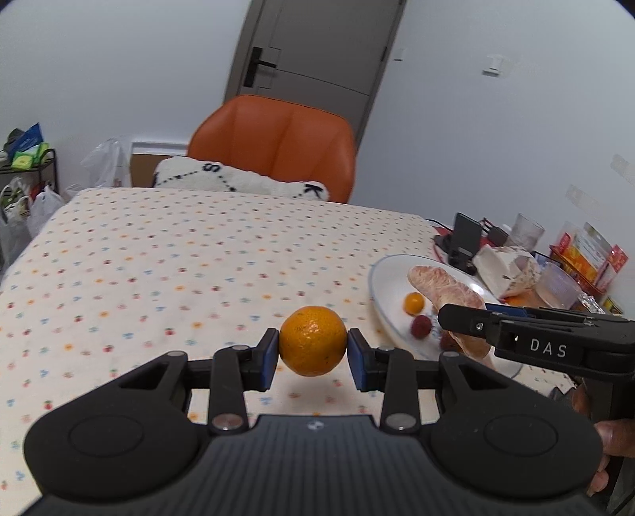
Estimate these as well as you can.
[request] Need the closer of the spotted tablecloth at pixel column 190, row 254 and the round orange at pixel column 312, row 340 to the camera. Tell me briefly.
[reply] The round orange is nearer the lens.
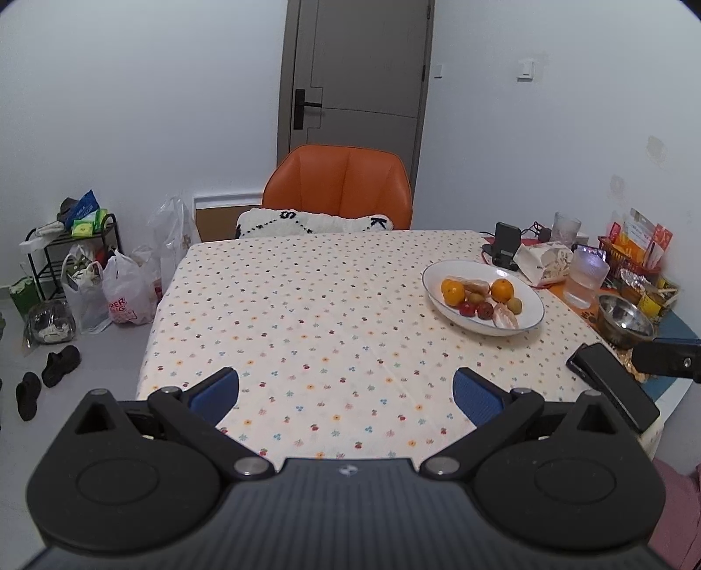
[request] Need the closer of the orange chair at pixel column 340, row 187 and the white plate at pixel column 443, row 276 to the camera. Tell me briefly.
[reply] The white plate is nearer the lens.
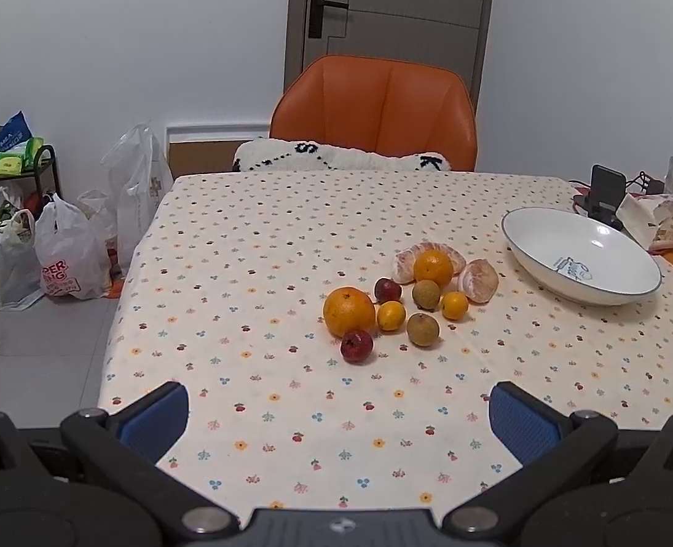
[request] Need the closer of the orange chair at pixel column 373, row 115 and the empty white bowl at pixel column 579, row 255 to the camera. Tell me briefly.
[reply] The empty white bowl is nearer the lens.
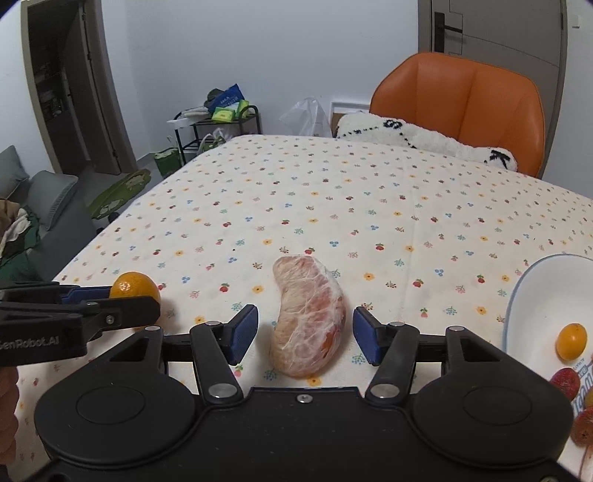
[request] Need the closer of pixel column 228, row 107 and the peeled pomelo segment at pixel column 307, row 321 to the camera. Tell me briefly.
[reply] The peeled pomelo segment at pixel column 307, row 321 is nearer the lens.
